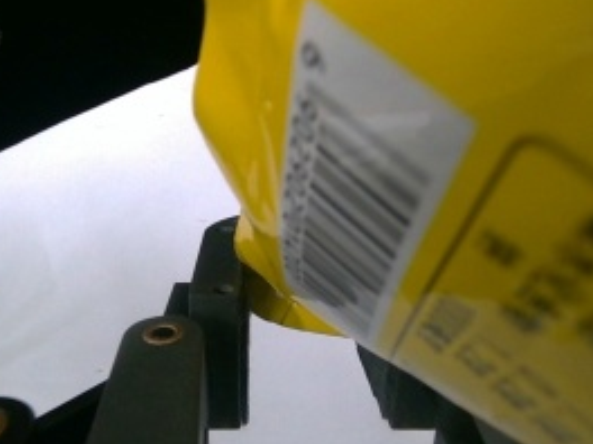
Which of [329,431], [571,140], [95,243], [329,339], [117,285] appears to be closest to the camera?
[571,140]

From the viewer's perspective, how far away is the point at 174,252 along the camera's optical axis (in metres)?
0.28

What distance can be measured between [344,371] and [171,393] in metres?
0.17

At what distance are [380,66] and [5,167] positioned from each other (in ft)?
1.33

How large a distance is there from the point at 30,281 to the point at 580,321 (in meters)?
0.31

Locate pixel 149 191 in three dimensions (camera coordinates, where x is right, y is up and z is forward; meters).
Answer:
(-0.099, 0.020, 0.322)

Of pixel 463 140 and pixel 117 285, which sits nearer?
pixel 463 140

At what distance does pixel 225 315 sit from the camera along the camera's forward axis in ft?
0.27

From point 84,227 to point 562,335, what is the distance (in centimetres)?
31.1

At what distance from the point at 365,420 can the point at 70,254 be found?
204 millimetres

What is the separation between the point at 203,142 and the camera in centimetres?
34.8

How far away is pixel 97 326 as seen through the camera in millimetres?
255

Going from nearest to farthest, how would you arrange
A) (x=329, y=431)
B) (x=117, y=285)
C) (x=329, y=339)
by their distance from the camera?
(x=329, y=431) → (x=329, y=339) → (x=117, y=285)

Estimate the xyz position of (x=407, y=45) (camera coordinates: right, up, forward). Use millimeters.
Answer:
(9, 15, 42)

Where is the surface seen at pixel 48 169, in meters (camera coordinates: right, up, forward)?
(-0.190, 0.040, 0.361)

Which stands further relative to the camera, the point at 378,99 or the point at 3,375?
the point at 3,375

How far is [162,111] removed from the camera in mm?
385

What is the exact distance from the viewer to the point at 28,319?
26.7 cm

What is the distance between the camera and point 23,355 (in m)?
0.25

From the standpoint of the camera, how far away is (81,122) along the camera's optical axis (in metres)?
0.40

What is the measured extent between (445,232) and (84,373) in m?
0.24

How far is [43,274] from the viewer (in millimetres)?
288

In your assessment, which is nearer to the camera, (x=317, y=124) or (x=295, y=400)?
(x=317, y=124)
